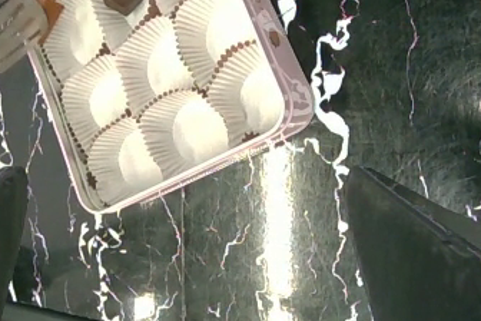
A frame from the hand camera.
- In which horizontal direction in the image should the gripper be moved to increase its clearance from the box at (259, 3)?
= left
- Moving forward 10 cm, would the gripper's fingertips go farther than the box at (259, 3)?
= no
